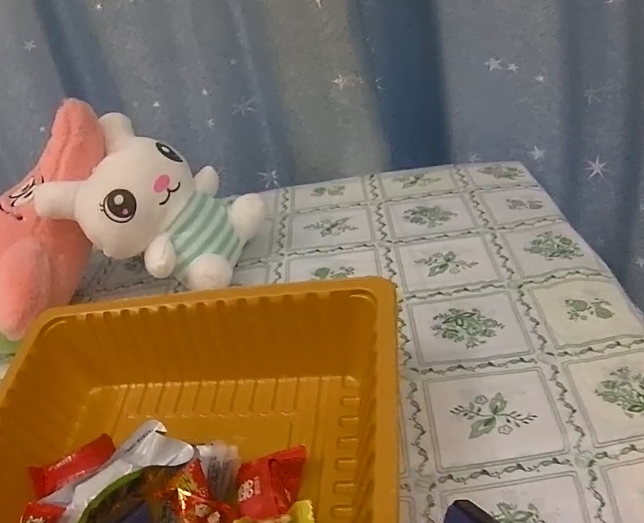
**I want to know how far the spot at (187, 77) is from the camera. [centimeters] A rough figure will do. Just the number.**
69

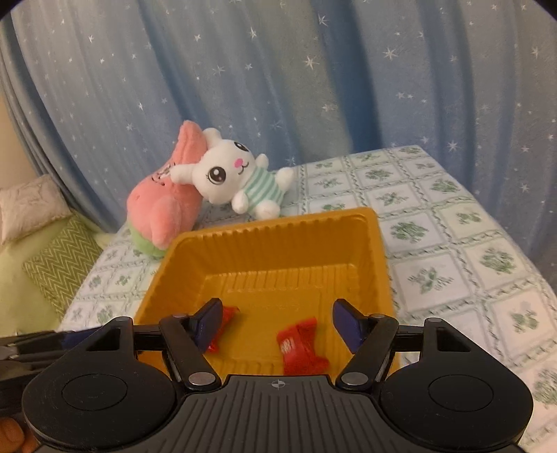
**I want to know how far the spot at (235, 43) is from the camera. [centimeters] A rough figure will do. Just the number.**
49

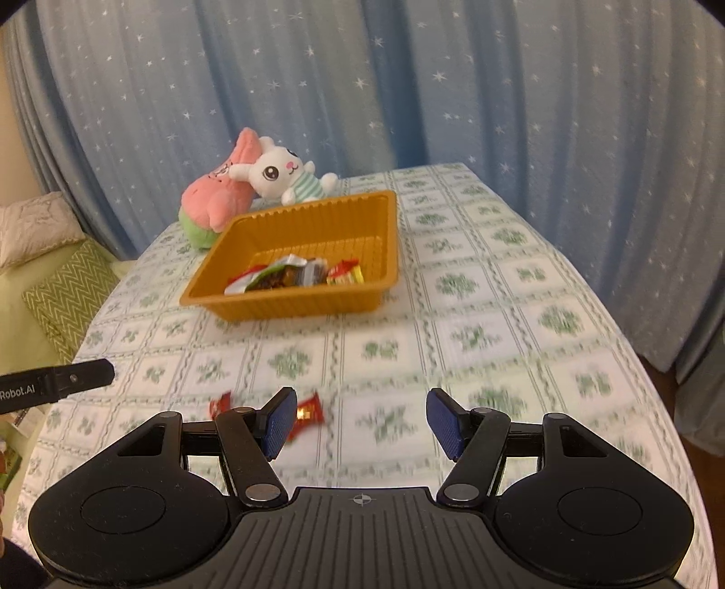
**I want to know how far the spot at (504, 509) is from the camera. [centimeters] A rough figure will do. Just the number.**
5

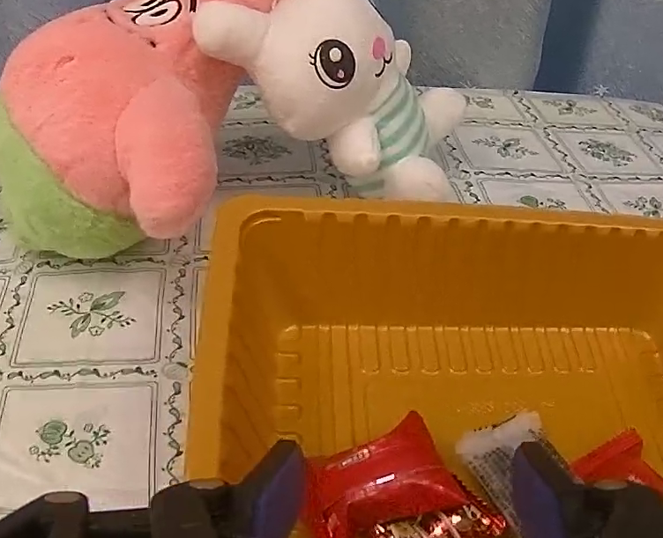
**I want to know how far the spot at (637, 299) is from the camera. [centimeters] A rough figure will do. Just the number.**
34

